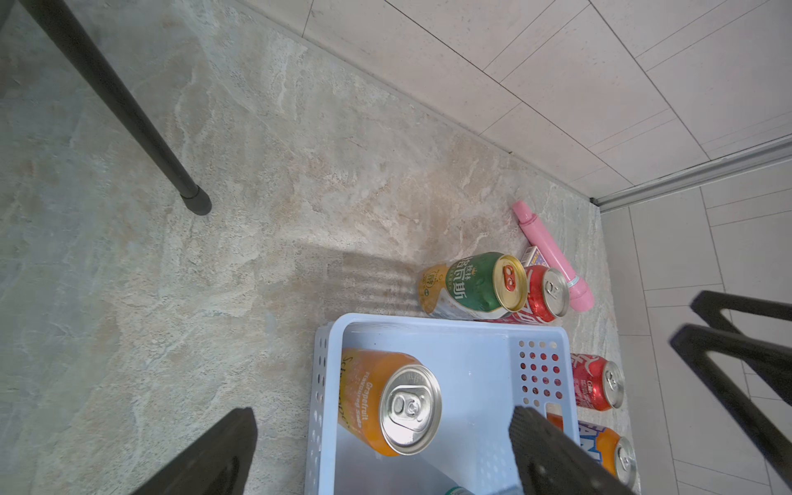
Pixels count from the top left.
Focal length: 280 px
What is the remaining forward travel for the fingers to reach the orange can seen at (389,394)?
Approximately 6.2 centimetres.
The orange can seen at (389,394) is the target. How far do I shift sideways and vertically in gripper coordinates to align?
Right 0.3 centimetres, down 6.7 centimetres.
